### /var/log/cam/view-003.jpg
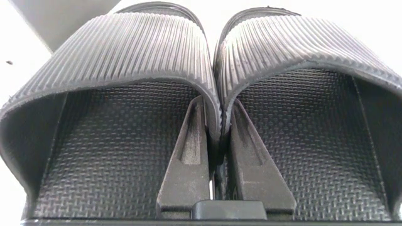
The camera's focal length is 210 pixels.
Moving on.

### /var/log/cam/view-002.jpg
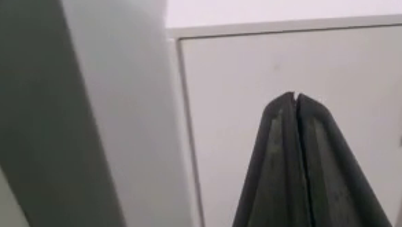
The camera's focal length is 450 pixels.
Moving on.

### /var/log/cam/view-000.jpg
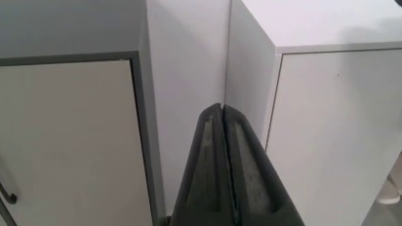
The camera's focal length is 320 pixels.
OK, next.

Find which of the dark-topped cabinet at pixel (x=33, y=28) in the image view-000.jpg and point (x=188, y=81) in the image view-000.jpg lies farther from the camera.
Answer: point (x=188, y=81) in the image view-000.jpg
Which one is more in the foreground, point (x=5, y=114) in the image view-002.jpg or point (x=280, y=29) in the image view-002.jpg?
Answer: point (x=280, y=29) in the image view-002.jpg
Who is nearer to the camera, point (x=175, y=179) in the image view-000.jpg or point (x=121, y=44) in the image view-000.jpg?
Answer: point (x=121, y=44) in the image view-000.jpg
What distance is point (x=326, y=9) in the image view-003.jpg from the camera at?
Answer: around 0.364 m
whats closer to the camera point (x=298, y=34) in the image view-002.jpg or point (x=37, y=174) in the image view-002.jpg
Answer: point (x=298, y=34) in the image view-002.jpg
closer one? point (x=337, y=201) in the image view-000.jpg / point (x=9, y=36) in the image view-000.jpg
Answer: point (x=9, y=36) in the image view-000.jpg
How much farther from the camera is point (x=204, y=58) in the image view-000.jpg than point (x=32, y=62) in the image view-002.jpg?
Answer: 0.151 m
